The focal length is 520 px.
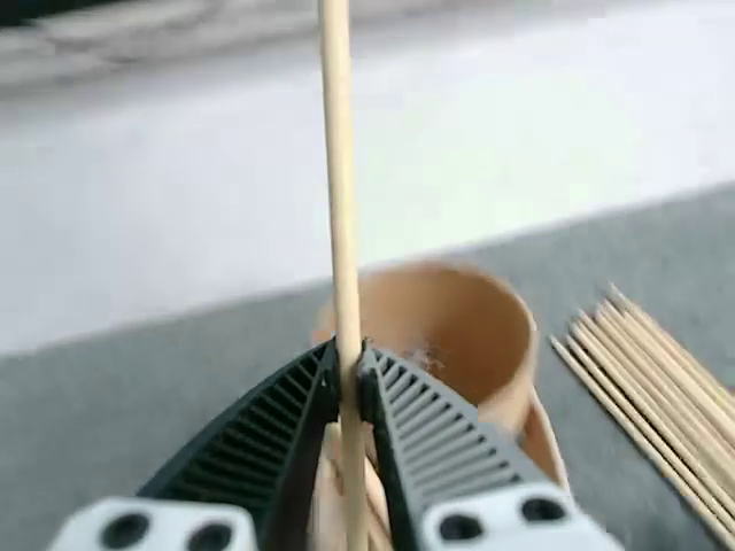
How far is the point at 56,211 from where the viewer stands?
431 mm

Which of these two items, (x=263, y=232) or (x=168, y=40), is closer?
(x=168, y=40)

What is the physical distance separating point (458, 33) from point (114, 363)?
418 mm

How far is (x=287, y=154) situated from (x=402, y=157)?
101 mm

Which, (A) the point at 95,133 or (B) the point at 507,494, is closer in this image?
(B) the point at 507,494

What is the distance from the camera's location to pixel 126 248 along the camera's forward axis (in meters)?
0.460

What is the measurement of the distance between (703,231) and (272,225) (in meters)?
0.398

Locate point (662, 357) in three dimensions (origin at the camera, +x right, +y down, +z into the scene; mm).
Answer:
(207, 58, 367)

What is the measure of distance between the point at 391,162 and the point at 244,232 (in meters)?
0.148

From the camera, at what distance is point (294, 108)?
42.3 cm

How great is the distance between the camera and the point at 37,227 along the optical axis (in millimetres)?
436

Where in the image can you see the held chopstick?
(335, 172)

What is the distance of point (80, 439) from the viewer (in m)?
0.411

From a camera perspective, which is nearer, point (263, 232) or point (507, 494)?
point (507, 494)

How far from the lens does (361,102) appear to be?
16.86 inches

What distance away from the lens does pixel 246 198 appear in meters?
0.457

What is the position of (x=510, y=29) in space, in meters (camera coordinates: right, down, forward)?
(0.115, -0.197, 0.418)

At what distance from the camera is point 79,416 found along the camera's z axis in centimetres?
43.4
